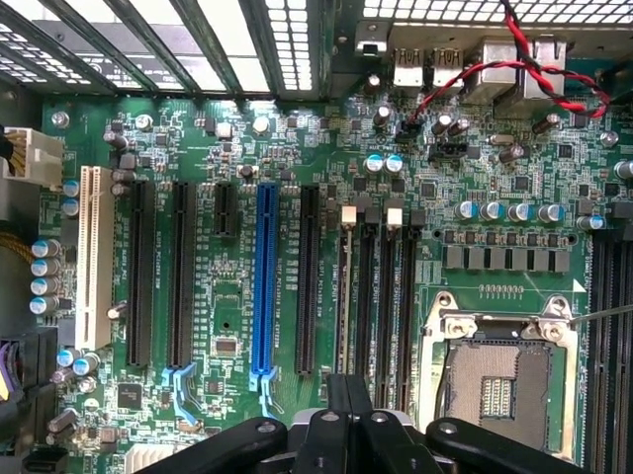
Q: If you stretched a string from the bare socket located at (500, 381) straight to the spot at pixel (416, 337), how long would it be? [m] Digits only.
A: 0.047
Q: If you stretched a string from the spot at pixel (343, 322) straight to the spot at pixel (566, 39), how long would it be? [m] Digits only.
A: 0.157
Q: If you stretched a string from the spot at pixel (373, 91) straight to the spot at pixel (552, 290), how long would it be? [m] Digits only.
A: 0.132
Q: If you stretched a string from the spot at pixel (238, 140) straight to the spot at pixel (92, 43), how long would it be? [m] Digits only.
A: 0.071
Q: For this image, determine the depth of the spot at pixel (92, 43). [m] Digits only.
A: 0.144
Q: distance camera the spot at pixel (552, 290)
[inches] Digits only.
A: 7.5
